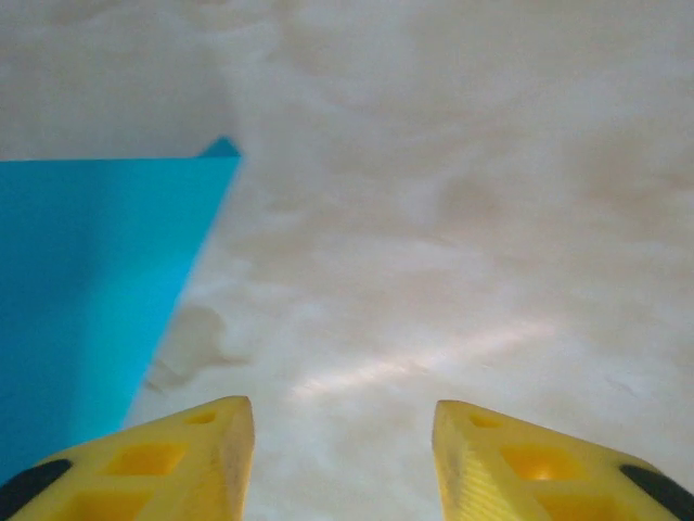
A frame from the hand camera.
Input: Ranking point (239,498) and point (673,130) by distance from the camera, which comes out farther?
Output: Point (673,130)
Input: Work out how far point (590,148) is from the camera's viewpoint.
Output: Around 5.0 inches
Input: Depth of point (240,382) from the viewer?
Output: Around 5.9 inches
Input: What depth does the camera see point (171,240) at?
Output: Around 5.2 inches
